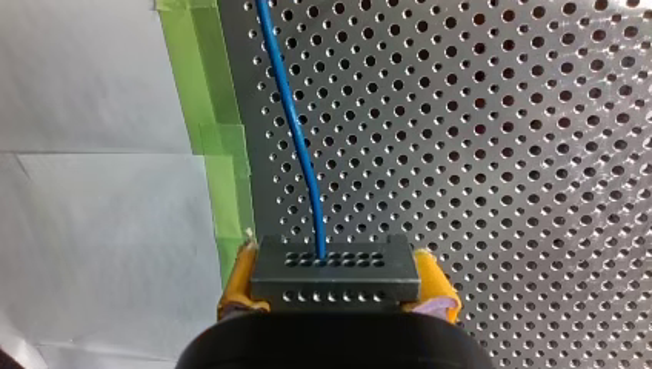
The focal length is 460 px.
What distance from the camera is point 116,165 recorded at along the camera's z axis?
43.5 cm

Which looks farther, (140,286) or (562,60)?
(140,286)

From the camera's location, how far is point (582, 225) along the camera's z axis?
1.229 feet

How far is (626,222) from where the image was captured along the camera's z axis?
1.205ft

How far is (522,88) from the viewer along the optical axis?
1.145 ft

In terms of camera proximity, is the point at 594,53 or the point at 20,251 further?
the point at 20,251

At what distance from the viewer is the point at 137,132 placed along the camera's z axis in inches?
16.42

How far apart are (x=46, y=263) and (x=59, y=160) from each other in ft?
0.441

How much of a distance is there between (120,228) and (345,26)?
29.5 cm

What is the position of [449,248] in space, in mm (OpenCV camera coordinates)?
(106, 44, 402)

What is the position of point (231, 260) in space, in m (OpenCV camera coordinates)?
(-0.093, 0.061, 0.446)

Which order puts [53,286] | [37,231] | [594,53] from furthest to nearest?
1. [53,286]
2. [37,231]
3. [594,53]

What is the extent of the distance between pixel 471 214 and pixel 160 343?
36.1 cm

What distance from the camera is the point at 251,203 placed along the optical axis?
16.53 inches

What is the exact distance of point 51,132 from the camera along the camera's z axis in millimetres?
439

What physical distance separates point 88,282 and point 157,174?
6.82 inches

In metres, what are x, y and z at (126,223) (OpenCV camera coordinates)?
(-0.200, 0.026, 0.461)

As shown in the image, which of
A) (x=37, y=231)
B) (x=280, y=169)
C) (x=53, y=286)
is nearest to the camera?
(x=280, y=169)

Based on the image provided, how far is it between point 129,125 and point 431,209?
0.907 ft

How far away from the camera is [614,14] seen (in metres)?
0.319

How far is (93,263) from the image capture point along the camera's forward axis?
0.495m

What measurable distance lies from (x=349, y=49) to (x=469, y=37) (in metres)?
0.089
